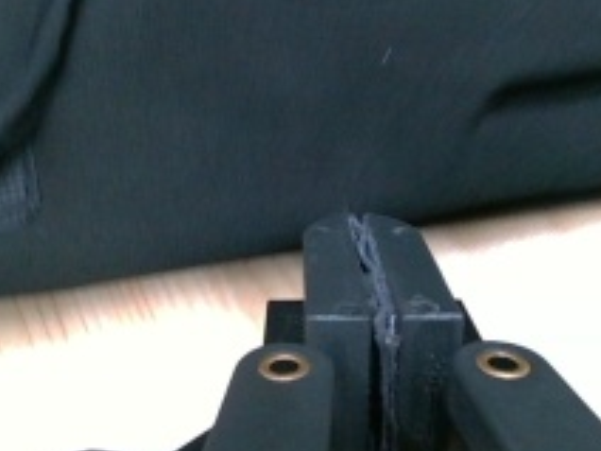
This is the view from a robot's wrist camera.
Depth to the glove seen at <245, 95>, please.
About 0.127 meters from the camera.
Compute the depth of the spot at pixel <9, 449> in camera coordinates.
0.115 meters or so.
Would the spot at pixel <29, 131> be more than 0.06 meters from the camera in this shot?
Yes.
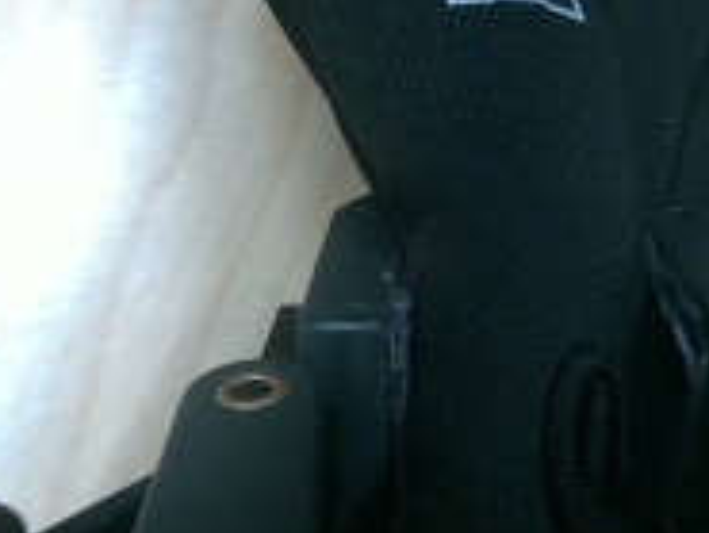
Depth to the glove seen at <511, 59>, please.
About 0.094 meters from the camera.
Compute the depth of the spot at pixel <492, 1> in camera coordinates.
0.096 meters or so.
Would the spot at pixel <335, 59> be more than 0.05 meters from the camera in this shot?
Yes.
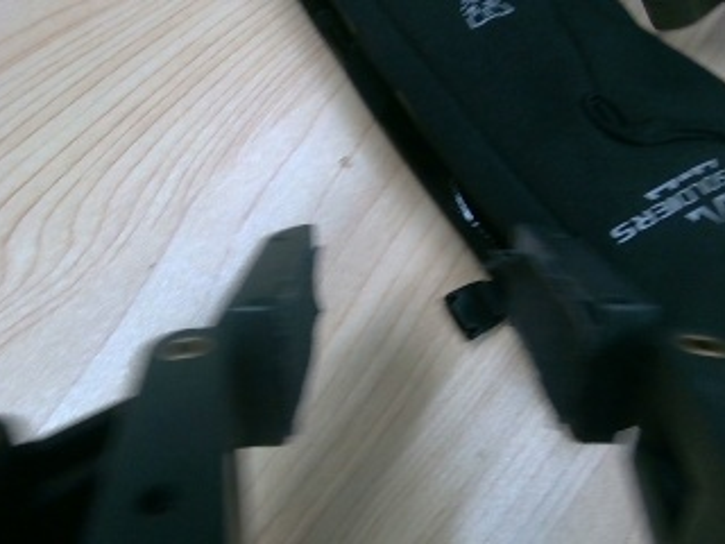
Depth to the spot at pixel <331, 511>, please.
About 0.115 meters from the camera.
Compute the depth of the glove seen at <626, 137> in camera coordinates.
0.133 meters or so.
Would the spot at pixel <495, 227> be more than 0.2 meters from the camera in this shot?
No.
